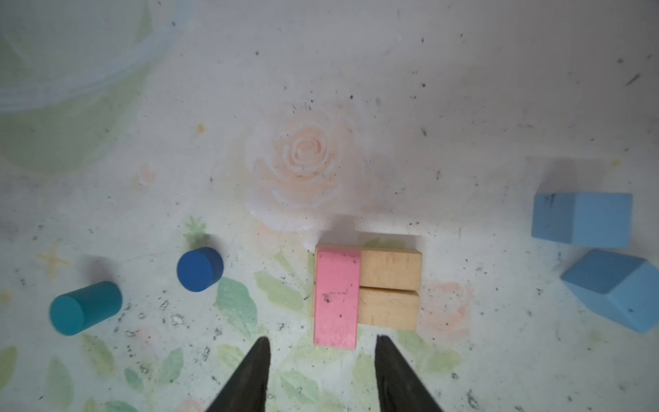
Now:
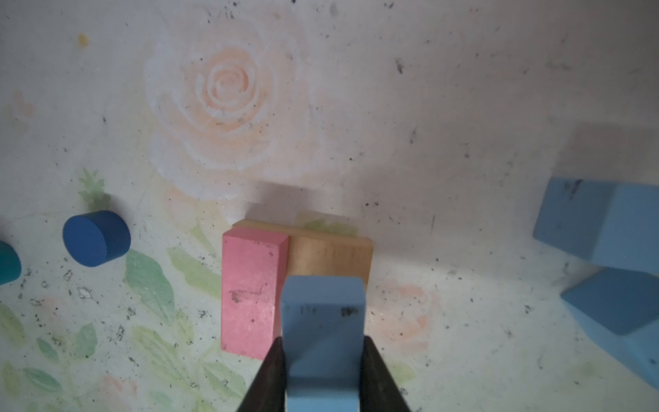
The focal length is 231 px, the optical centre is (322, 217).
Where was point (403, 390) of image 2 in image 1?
[454, 375]
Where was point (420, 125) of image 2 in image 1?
[442, 167]
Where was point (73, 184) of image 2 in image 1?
[180, 229]
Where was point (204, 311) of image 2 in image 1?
[283, 324]
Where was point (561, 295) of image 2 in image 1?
[561, 277]
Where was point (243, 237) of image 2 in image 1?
[333, 251]
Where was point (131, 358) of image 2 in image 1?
[213, 377]
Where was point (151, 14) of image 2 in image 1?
[253, 109]
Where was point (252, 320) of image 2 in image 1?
[340, 316]
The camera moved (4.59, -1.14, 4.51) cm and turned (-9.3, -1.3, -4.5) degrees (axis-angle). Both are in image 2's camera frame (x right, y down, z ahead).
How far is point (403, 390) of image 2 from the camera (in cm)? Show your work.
Same point in image 1: (454, 375)
Lens distortion: small, but non-square pixels can throw off triangulation
Depth by eye ≈ 14.5 cm
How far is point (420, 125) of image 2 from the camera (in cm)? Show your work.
Same point in image 1: (442, 167)
Lens distortion: small
With the camera's turn undone = (442, 167) rotated by (9.3, 1.3, 4.5) degrees = (460, 136)
Parallax in x = 460 - 420 = 40 px
Pixels from centre = 460 - 322 = 138 px
Depth = (focal length · move right - pixels from centre · move ahead) / parallax = (231 · 4.59 - 138 · 4.51) / 40 = (1060.29 - 622.38) / 40 = 437.91 / 40 = 10.9 cm
